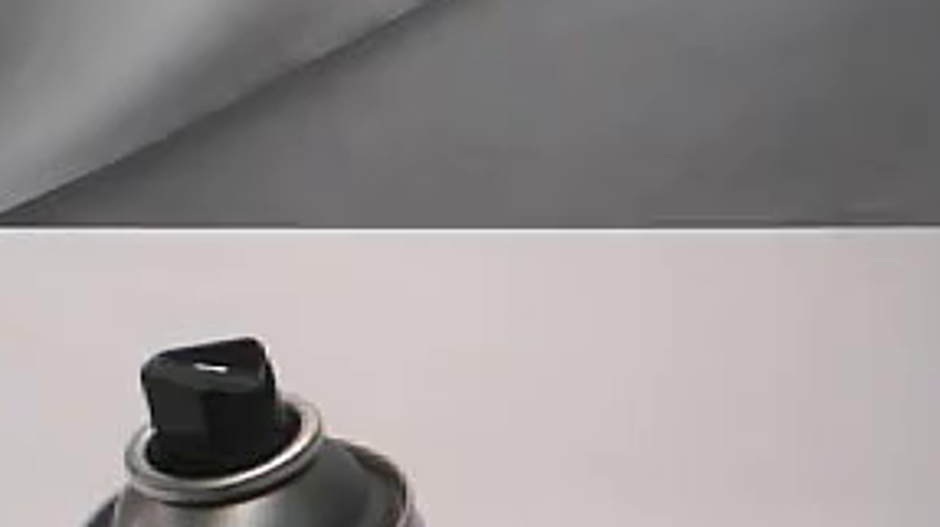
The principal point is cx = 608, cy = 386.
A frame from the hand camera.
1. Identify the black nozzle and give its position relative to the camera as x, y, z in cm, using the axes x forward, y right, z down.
[26.1, -6.2, 0.6]
